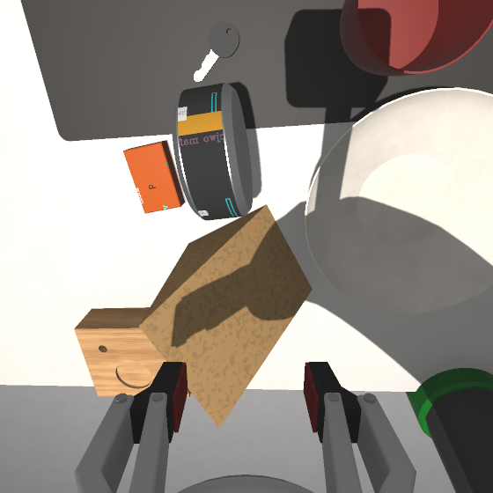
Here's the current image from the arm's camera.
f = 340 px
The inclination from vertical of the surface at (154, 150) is 89°.
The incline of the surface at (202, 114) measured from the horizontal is 40°.
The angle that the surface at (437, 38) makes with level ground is 84°.
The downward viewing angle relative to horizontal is 65°.
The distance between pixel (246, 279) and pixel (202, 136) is 4.5 inches.
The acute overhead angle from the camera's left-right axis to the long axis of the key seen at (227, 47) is 49°.
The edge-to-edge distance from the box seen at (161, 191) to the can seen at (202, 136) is 1.1 inches.
